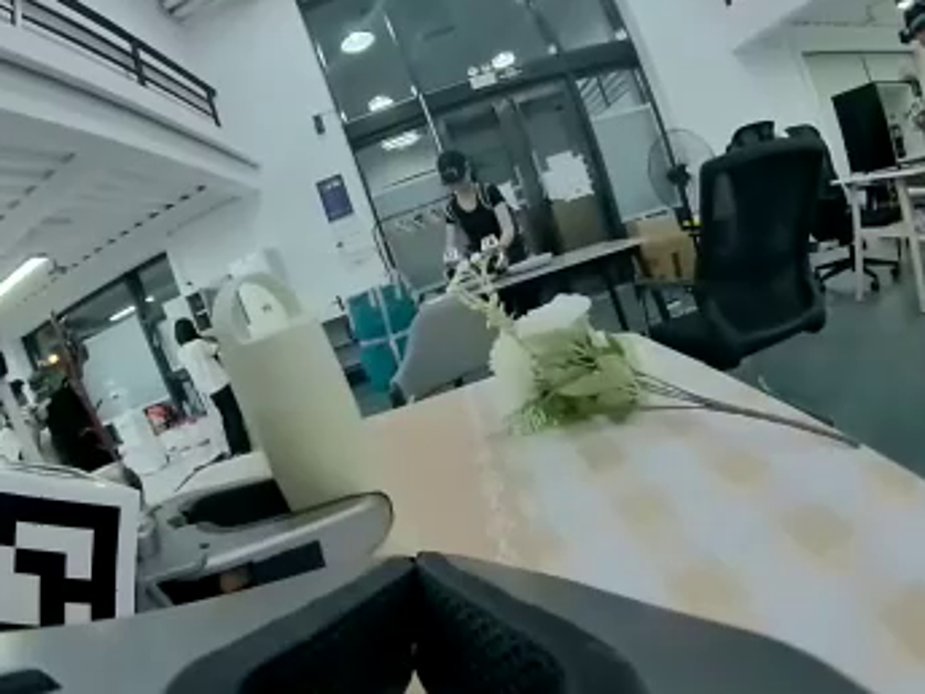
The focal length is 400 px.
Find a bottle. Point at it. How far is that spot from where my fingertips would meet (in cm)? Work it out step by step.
Where the fingertips would meet: at (391, 545), depth ≈ 10.7 cm
Bottle: at (289, 415), depth ≈ 20.3 cm
Ahead = object depth - fingertip depth = 20.3 - 10.7 = 9.6 cm
Right of the fingertips ≈ -5.9 cm
Down from the fingertips ≈ -2.1 cm
Total distance = √(ahead² + right² + down²) = √(9.6² + (-5.9)² + (-2.1)²) = 11.5 cm
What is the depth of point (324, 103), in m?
3.928
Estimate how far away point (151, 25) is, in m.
3.017
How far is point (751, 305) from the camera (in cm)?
99.4
